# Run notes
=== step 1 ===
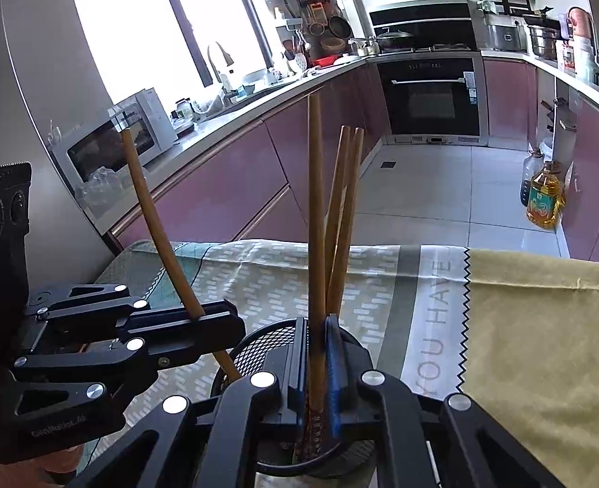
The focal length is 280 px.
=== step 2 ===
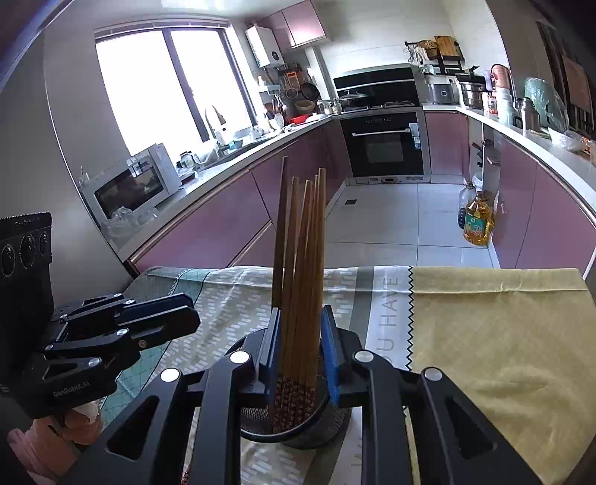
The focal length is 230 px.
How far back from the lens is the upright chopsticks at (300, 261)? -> about 143 millimetres
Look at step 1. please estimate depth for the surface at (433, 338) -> about 211 millimetres
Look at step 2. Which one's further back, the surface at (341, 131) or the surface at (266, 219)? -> the surface at (341, 131)
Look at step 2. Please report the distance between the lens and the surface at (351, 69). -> about 1865 millimetres
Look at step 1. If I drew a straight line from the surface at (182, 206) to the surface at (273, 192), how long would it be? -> about 449 millimetres
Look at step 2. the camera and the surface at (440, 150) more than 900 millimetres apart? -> yes
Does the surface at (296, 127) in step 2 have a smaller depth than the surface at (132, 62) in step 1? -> no
